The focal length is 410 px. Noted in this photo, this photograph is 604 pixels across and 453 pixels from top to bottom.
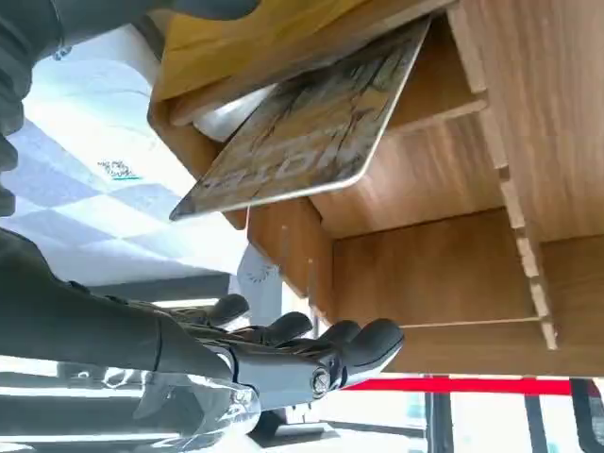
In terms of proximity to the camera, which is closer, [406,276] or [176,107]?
[176,107]

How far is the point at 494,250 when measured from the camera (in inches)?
7.12

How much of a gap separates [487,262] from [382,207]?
54mm

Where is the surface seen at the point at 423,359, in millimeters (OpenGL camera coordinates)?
(61, -67, -207)

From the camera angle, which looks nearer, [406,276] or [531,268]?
[531,268]

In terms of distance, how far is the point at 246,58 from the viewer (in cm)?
12.3

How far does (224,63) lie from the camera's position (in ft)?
0.422

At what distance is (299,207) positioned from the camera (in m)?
0.206

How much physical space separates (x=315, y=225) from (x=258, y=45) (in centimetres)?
11.0

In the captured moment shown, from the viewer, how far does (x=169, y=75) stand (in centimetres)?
14.1

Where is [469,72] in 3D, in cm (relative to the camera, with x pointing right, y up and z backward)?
(4.1, 3.8, -10.0)

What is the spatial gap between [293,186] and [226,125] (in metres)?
0.079

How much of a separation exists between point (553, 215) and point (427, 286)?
0.062 m

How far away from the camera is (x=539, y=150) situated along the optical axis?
0.518 ft

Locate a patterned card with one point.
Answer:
(310, 124)

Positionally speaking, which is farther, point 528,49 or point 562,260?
point 562,260

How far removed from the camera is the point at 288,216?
7.74 inches

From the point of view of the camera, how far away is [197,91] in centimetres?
13.3
